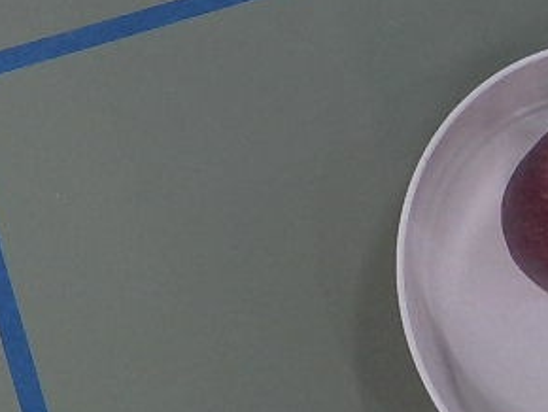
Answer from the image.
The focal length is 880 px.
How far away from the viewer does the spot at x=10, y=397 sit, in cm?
around 35.5 centimeters
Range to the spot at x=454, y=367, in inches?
around 14.7 inches
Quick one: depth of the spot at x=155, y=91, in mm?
around 380 millimeters
